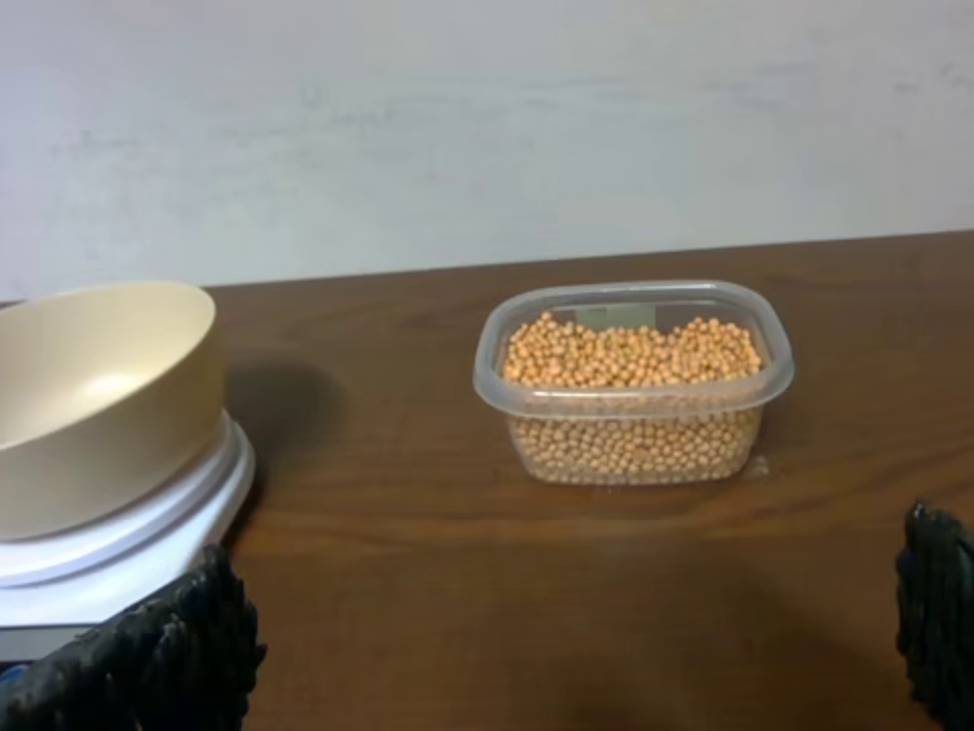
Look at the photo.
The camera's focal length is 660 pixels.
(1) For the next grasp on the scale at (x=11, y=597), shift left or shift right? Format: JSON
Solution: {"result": "left"}
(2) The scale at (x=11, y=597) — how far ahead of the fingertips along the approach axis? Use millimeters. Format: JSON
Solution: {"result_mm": 150}
